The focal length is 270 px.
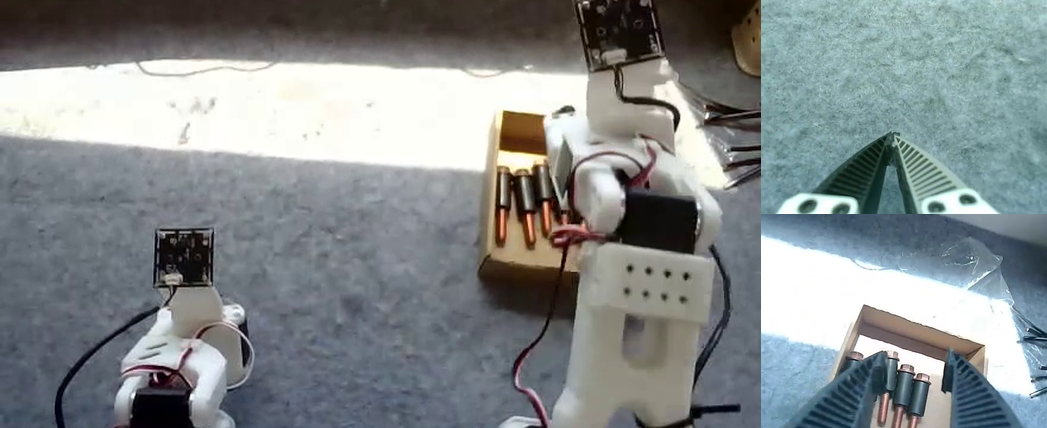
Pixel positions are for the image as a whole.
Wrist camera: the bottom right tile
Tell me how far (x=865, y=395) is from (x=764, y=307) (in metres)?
0.25

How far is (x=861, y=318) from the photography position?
1.004ft

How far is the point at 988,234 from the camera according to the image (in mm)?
436

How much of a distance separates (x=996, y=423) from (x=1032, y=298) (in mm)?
372

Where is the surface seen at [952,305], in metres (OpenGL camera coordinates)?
(0.067, 0.021, -0.367)

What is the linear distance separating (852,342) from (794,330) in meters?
0.07

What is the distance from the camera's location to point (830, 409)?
9.0 centimetres

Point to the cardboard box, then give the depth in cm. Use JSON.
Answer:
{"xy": [916, 330], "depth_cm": 30.7}

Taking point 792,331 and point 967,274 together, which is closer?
point 792,331

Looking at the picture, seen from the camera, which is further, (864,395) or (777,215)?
(777,215)

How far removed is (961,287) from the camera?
37.9 cm

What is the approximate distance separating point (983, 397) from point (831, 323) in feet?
0.82

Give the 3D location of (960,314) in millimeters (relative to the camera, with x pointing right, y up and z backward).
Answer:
(78, 9, -365)

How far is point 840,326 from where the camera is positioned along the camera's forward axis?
318 millimetres

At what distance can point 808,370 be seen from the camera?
291mm

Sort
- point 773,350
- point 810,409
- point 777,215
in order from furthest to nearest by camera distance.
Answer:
1. point 777,215
2. point 773,350
3. point 810,409

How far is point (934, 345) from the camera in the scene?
1.092ft

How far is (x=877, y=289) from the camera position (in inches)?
13.69
